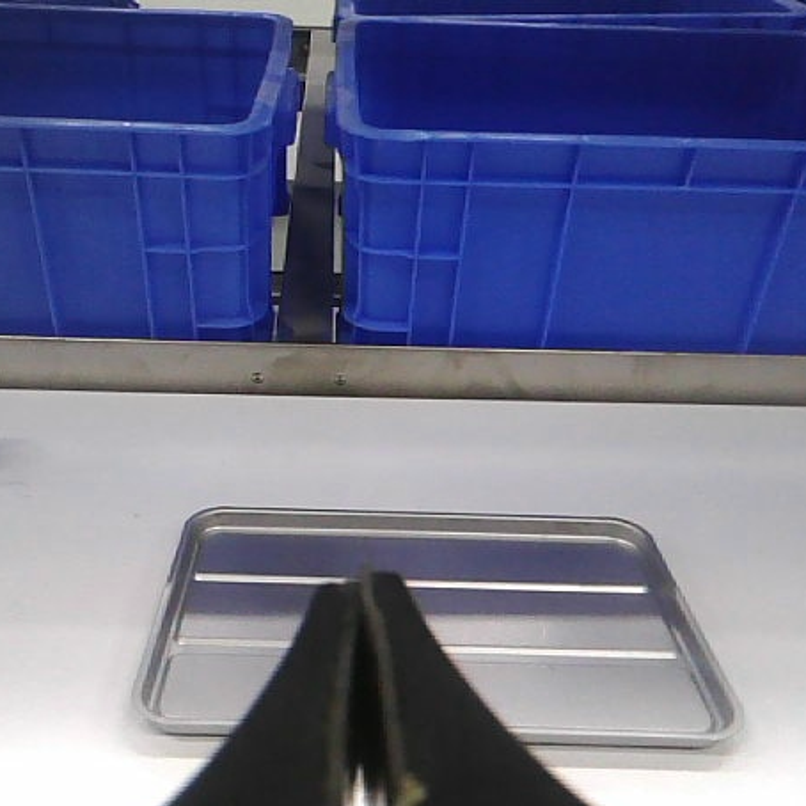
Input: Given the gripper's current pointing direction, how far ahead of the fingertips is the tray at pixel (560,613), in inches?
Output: 9.7 in.
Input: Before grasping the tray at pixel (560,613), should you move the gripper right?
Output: Yes.
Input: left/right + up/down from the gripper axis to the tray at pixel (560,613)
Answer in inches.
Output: 3.7 in right and 6.2 in down.
